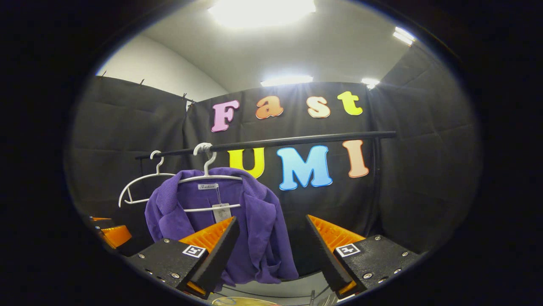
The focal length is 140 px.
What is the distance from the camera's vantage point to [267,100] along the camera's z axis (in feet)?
3.468

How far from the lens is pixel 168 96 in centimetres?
95.9

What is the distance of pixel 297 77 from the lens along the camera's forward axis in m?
2.235

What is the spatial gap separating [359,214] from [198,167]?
4.648 ft

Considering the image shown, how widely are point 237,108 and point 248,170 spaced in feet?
2.034

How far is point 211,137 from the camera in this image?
1.104 m

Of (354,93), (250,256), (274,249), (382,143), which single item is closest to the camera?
(250,256)

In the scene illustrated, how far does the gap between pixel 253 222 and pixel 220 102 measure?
4.038 ft

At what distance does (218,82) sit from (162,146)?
218.0cm

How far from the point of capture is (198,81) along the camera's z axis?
67.63 inches

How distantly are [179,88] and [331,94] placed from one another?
192.2 cm

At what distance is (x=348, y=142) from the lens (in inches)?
34.27

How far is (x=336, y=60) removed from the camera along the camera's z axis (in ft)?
5.225

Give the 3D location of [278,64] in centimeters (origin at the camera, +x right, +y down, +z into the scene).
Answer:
(11.0, -184.1, 189.3)

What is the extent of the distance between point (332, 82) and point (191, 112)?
56.92 inches

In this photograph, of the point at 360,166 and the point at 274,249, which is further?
the point at 360,166

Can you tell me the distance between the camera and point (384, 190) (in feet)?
2.385

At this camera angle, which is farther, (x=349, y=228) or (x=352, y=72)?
(x=352, y=72)

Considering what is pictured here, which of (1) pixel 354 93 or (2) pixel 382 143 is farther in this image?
(1) pixel 354 93

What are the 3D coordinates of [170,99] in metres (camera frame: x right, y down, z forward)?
(-1.054, -0.666, 0.987)

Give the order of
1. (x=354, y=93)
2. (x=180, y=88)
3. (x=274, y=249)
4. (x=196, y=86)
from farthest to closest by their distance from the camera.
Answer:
(x=196, y=86)
(x=180, y=88)
(x=354, y=93)
(x=274, y=249)

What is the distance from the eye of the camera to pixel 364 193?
819 millimetres

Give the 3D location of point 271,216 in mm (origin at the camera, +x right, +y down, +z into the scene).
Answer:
(-4, 183, 336)
